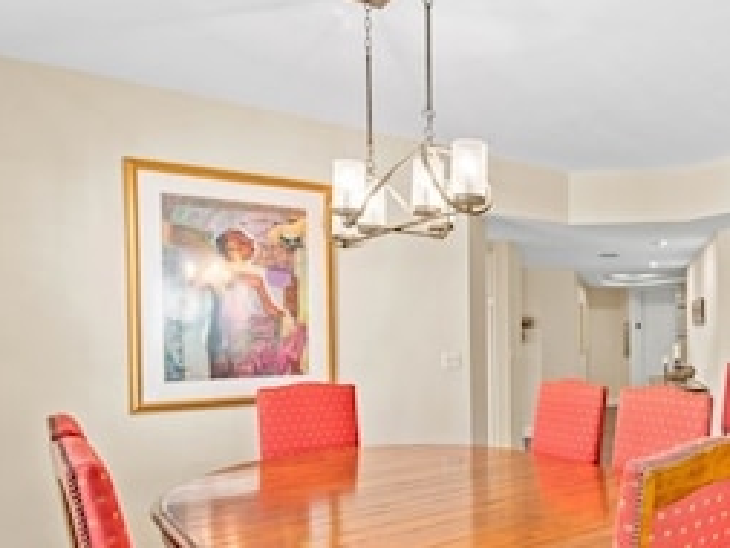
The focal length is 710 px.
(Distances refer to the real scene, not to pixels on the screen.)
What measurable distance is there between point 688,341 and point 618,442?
21.8 feet

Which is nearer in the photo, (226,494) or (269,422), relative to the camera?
(226,494)

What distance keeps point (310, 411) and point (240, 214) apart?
1.21 m

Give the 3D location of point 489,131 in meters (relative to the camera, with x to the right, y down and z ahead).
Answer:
(0.77, -0.84, 4.21)

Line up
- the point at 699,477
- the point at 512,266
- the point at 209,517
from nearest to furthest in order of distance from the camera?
the point at 699,477 → the point at 209,517 → the point at 512,266

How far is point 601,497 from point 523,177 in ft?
10.7

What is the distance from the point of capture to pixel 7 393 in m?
3.64

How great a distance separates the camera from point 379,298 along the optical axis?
4380 millimetres

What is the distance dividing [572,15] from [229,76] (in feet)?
5.72

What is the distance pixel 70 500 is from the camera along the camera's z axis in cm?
154

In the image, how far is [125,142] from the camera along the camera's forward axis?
393cm

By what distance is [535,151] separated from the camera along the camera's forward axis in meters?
4.60

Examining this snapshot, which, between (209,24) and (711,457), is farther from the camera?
(209,24)

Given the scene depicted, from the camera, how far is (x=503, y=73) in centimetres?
335

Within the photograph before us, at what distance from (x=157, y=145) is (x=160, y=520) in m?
2.25

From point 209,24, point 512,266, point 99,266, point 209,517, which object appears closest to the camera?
point 209,517

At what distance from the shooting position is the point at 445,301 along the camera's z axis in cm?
457

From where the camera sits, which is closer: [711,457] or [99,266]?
[711,457]

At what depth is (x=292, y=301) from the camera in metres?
4.13

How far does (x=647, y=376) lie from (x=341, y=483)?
9.32 meters

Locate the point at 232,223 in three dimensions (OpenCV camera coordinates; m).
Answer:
(-0.60, -0.24, 4.05)

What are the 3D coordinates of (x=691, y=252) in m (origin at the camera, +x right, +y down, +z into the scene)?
(3.20, -0.23, 6.39)

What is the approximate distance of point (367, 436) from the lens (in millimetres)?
4284
